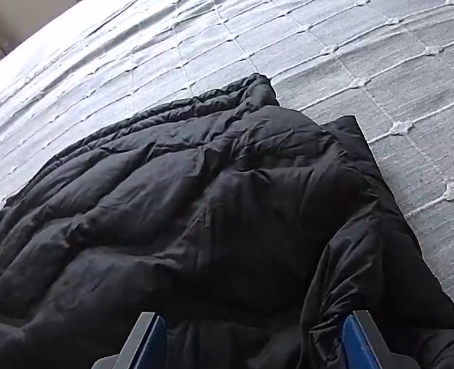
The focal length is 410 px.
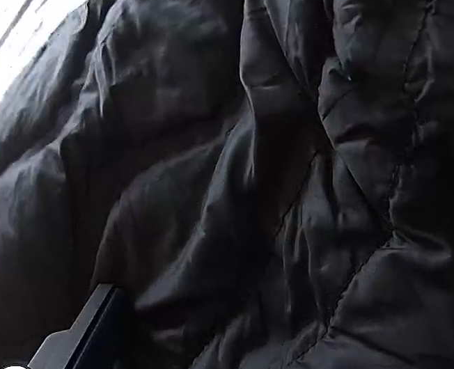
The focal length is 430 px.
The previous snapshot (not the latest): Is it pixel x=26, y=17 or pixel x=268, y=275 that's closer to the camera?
Pixel x=268, y=275.
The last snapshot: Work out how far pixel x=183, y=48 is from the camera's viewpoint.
132mm.
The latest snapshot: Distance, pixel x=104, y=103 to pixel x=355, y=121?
95mm.
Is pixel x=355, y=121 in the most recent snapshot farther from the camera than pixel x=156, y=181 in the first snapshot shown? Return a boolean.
False
